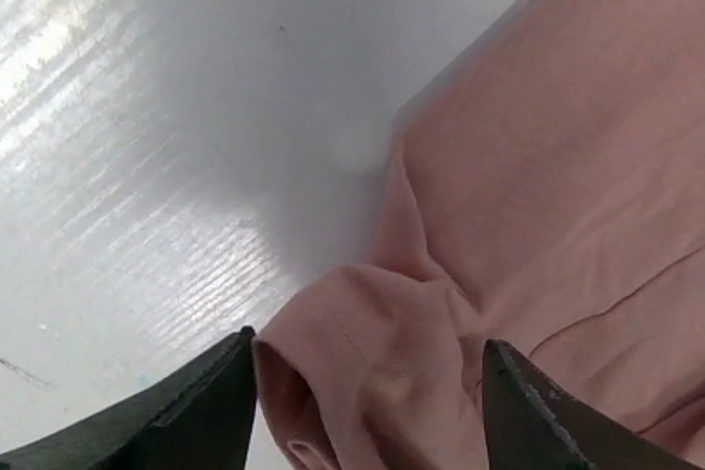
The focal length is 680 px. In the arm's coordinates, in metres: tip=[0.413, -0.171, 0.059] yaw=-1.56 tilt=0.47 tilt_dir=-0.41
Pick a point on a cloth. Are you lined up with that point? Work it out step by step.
Cloth: pixel (679, 188)
Going straight down, the gripper lands at: (350, 287)
Gap right in the image ≈ 0.100 m
Gap up in the image ≈ 0.016 m
Image right, in the arm's axes = (cos(yaw), sin(yaw)) = (cos(-1.56), sin(-1.56)) = (0.011, -1.000)
Image up, in the arm's axes = (-sin(yaw), cos(yaw)) = (1.000, 0.011)
Move = gap right × image right + gap up × image up = 0.100 × (0.011, -1.000) + 0.016 × (1.000, 0.011) = (0.017, -0.100) m
New position = tip + move = (0.413, -0.171) + (0.017, -0.100) = (0.430, -0.271) m
Distance to move = √(0.017² + (-0.100)²) = 0.101 m
Lined up (within 0.02 m)? 0.101 ≥ 0.02, so no
